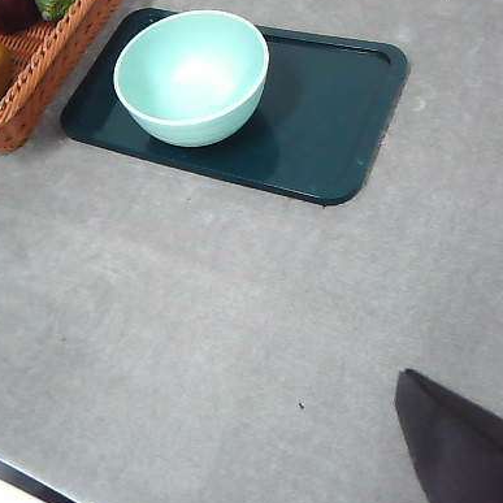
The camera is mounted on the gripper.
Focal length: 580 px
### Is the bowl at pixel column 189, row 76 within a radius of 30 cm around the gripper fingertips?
No

